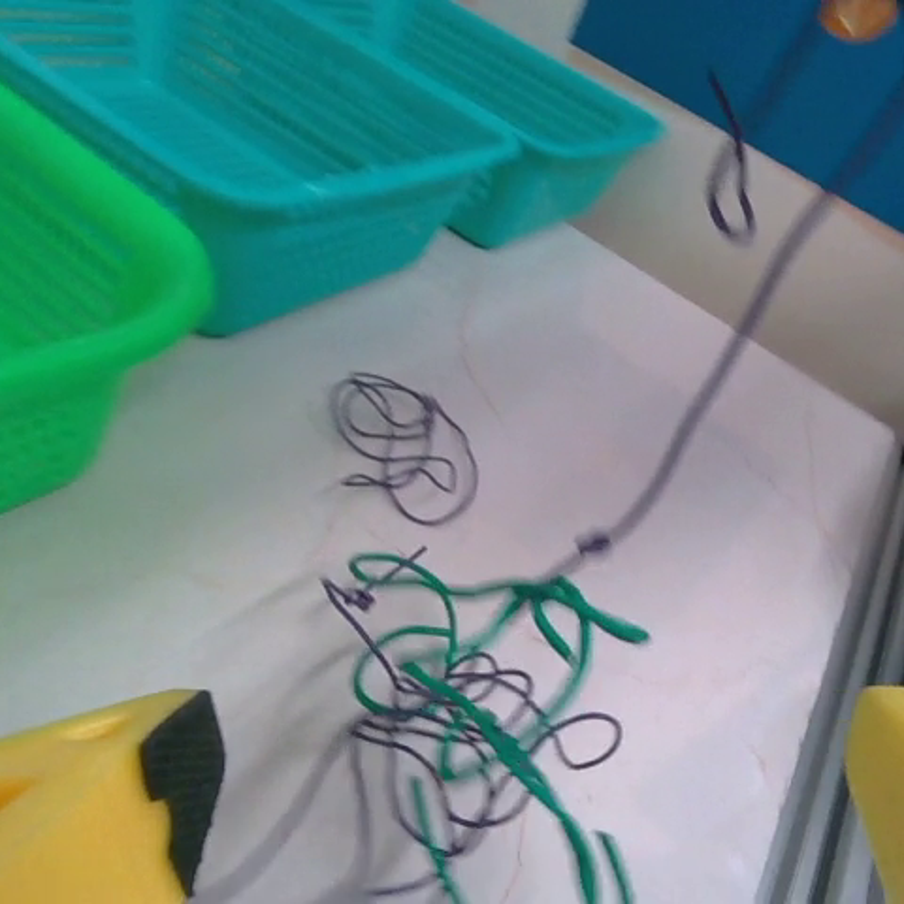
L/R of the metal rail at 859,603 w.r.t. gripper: right
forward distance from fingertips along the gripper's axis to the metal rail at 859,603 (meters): 0.283
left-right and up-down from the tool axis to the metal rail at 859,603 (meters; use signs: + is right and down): [0.195, 0.196]
